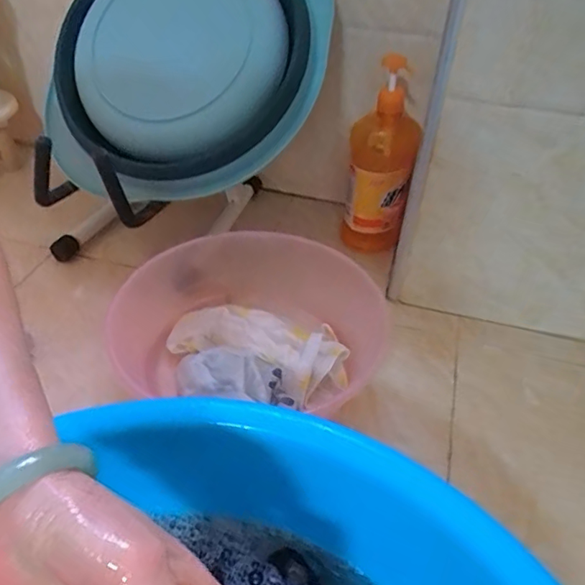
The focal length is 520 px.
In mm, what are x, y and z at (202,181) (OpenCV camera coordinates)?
(-113, -140, 647)

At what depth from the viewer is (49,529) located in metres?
0.199

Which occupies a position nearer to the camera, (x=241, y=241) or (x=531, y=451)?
(x=531, y=451)

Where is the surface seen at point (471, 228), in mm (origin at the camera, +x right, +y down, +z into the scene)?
(221, -80, 637)

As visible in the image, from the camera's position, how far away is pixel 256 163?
0.649 meters

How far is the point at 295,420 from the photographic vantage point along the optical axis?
36.5 centimetres

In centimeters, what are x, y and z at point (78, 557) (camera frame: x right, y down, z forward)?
(-8.2, 10.1, 19.7)

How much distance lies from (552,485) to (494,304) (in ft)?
0.803

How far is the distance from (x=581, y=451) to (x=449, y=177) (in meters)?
0.329

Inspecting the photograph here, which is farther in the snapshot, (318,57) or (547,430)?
(318,57)

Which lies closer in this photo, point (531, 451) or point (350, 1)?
point (531, 451)

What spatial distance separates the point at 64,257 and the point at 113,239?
3.39 inches

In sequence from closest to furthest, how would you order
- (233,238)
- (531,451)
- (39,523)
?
1. (39,523)
2. (531,451)
3. (233,238)

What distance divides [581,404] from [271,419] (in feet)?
1.337

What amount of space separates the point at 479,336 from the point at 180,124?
0.474 metres

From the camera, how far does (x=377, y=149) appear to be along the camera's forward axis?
0.706 meters

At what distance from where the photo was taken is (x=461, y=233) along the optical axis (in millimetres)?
646

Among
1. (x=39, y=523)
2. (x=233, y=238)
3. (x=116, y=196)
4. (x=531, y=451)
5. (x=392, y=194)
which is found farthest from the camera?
(x=392, y=194)

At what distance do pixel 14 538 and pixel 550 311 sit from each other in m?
0.641

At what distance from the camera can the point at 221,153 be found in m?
0.645

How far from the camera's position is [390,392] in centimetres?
60.4

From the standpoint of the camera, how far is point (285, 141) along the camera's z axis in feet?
2.136

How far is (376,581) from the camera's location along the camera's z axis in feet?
1.210
